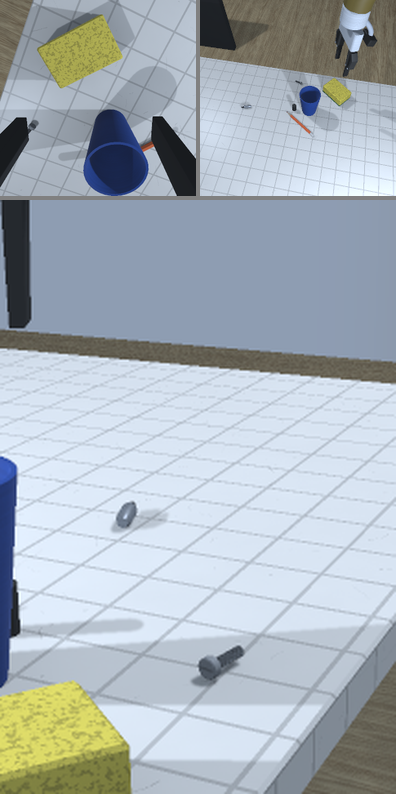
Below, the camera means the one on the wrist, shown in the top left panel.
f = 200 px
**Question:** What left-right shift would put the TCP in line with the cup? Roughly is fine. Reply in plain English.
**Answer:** The lateral offset of the cup from the gripper fingertips is 3 centimetres to the right.

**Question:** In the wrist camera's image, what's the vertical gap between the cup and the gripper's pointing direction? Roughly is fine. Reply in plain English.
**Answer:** To bring the jaws onto the cup vertically in the wrist view, the gripper should travel 13 centimetres down.

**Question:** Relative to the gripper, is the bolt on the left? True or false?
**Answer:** True

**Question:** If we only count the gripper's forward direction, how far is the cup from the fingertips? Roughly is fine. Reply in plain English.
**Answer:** To be level with the cup, the gripper must still advance 15 centimetres.

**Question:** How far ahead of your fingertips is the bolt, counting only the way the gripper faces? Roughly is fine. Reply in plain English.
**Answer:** For the fingertips to be even with the bolt, the arm must advance 19 centimetres.

